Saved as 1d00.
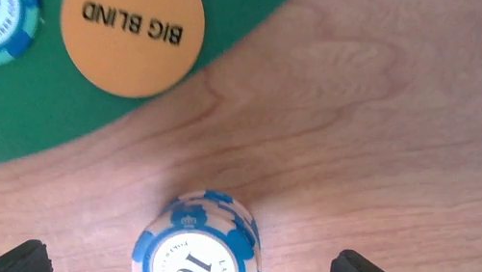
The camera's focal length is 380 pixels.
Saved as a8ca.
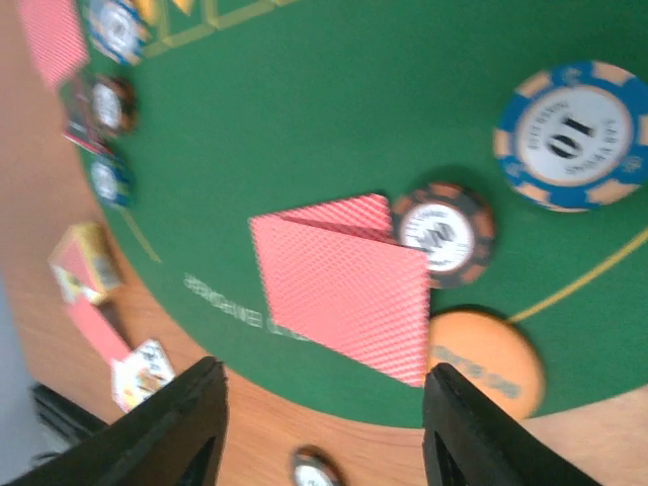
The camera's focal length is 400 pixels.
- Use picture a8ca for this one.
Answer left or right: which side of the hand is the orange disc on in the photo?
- right
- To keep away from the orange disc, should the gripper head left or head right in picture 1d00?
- right
